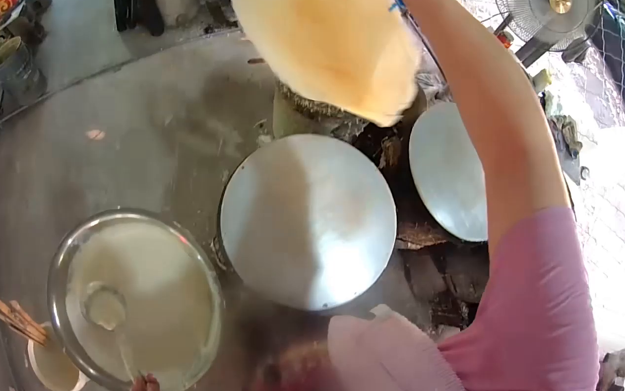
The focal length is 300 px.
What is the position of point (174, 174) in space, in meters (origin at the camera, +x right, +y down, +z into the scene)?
(-0.676, -0.108, 1.383)

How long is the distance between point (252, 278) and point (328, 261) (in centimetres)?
16.5

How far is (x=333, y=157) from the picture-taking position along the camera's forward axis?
698 mm

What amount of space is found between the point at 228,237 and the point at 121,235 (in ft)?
1.060

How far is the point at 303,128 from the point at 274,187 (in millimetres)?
367

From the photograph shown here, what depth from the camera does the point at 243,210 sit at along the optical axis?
63.6 cm

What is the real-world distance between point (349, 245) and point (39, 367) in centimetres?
118.6

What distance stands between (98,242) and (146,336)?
29.1 cm

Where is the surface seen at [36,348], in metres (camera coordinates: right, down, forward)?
(-0.954, 0.544, 0.622)

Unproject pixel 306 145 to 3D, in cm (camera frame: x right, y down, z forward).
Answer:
(-1.3, -11.5, 69.0)

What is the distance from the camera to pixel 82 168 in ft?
4.421

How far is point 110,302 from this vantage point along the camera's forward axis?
407mm

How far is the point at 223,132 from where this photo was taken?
58.25 inches

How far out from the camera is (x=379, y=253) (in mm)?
666

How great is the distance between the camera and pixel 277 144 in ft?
2.223

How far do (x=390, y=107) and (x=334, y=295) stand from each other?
0.397m

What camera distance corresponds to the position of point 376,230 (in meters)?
0.676

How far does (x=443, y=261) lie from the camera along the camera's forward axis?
118.9 centimetres
